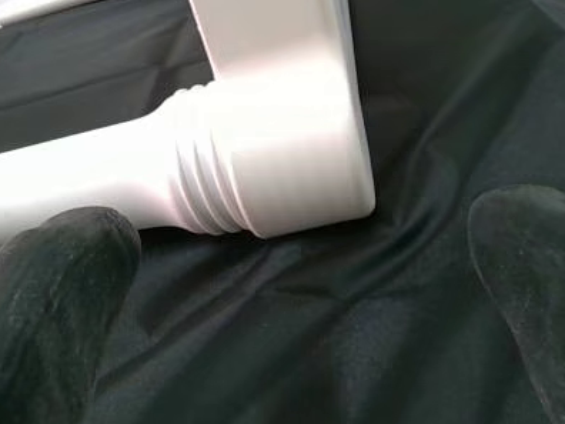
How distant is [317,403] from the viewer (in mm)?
146

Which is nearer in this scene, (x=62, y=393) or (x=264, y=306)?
(x=62, y=393)

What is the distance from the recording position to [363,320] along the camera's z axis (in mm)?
163

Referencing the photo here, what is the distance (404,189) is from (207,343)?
3.27 inches

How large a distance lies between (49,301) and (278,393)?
9.2cm

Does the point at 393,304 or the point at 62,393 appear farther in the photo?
the point at 393,304

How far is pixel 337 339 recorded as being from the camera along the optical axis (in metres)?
0.16

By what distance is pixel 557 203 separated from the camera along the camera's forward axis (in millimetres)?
86

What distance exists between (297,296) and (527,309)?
92 millimetres

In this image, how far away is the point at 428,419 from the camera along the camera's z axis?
5.42 inches

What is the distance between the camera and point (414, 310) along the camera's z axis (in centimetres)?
16.2

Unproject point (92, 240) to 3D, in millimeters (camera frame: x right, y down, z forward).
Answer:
(-28, 4, 84)

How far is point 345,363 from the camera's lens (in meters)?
0.15

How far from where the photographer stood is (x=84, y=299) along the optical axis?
79 mm

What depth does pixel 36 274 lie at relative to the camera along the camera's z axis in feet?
0.23

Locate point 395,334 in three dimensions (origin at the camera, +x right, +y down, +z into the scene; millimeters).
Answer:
(30, 32, 157)

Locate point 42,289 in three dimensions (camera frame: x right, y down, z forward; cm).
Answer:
(-2.9, 0.9, 6.9)

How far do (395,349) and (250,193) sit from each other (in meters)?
0.06

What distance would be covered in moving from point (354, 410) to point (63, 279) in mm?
91
